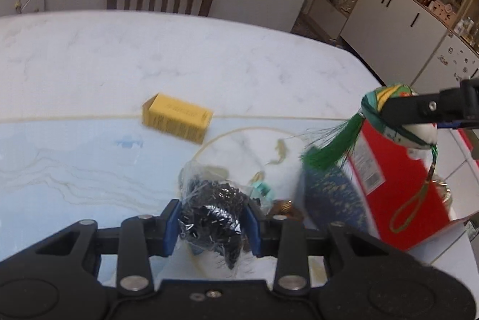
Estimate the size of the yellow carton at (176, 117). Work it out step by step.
Real span: about 7.8 cm
Edges: (143, 106), (207, 127)
Apparent span = sqrt((207 - 143)^2 + (127 - 106)^2) = 67 px
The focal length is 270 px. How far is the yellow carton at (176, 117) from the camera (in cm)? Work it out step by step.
Depth = focal length * real span / apparent span = 270 * 7.8 / 67 = 31.4 cm
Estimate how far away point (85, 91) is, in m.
0.328
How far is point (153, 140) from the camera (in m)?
0.306
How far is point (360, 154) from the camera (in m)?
0.345
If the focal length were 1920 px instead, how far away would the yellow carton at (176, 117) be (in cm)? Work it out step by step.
Depth = focal length * real span / apparent span = 1920 * 7.8 / 67 = 223.5 cm
